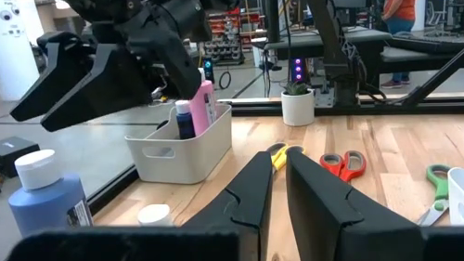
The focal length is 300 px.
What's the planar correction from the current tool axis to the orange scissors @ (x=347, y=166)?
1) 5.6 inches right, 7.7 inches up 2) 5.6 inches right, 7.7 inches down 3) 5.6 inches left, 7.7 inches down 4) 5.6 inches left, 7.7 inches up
2)
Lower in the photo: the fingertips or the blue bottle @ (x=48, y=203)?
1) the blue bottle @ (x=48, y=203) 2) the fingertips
1)
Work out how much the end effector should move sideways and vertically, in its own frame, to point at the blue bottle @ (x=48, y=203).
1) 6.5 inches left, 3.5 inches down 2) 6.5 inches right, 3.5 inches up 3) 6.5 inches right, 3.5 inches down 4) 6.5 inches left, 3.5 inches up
1)
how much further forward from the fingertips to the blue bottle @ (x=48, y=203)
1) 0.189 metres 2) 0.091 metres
2)
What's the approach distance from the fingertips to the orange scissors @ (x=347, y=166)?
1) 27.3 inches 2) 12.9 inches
2)
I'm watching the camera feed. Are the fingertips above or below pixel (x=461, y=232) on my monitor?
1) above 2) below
1)
